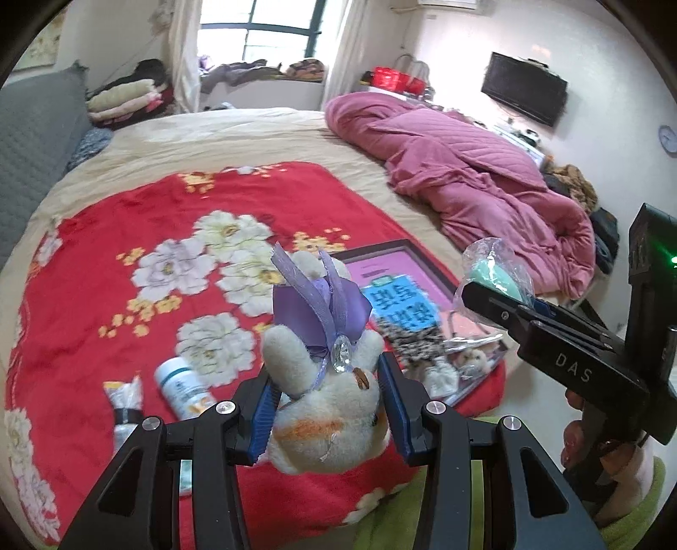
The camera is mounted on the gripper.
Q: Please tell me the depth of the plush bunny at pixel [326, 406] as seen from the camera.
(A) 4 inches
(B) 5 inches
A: (A) 4 inches
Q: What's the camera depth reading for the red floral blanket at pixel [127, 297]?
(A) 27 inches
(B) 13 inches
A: (B) 13 inches
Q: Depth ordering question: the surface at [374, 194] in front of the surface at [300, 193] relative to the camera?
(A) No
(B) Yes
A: (A) No
